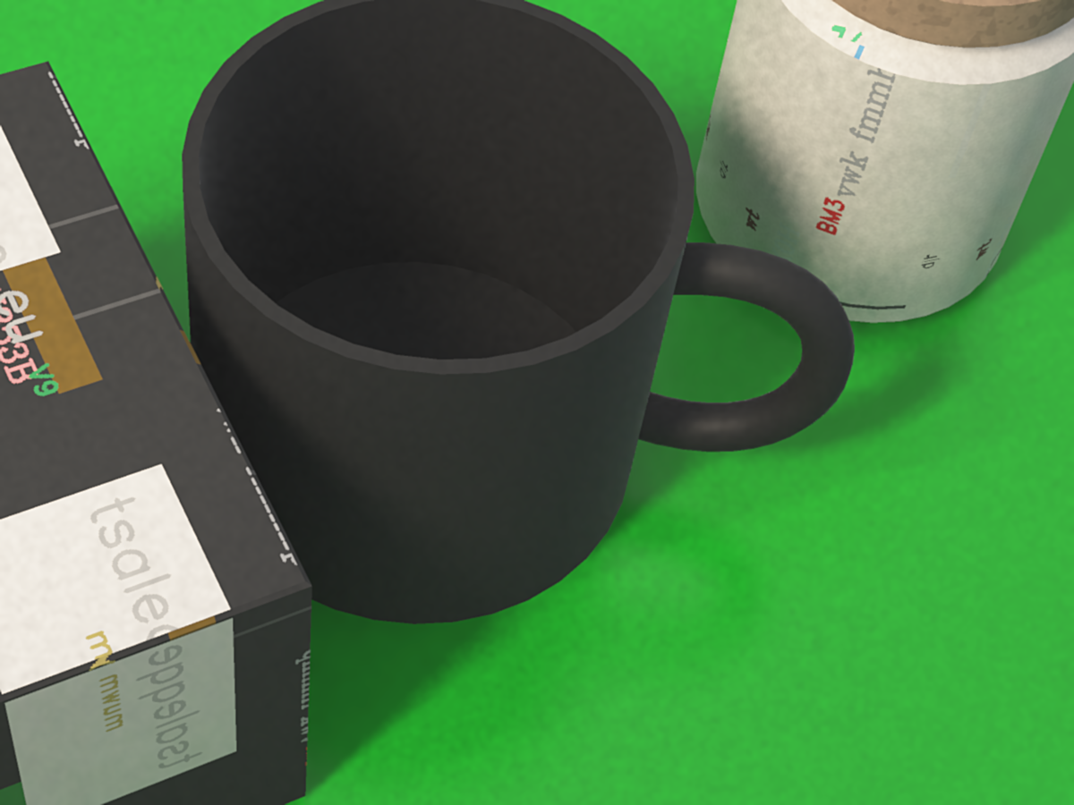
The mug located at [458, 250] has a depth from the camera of 47.7 centimetres.
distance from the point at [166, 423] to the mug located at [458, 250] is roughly 13.0 centimetres
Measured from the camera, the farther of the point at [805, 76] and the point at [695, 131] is the point at [695, 131].
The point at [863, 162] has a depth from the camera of 44.2 centimetres.
